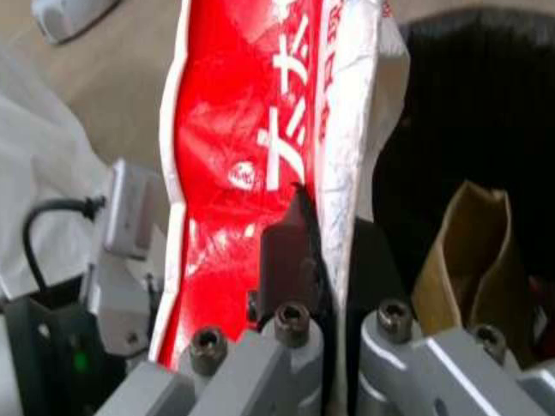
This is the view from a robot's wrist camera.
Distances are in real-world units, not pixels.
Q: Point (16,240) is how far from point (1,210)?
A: Best guess: 3.3cm.
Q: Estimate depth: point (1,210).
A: Its depth is about 51.7cm.
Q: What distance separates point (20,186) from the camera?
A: About 54.1cm.
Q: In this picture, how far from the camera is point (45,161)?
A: Maybe 57.3cm.
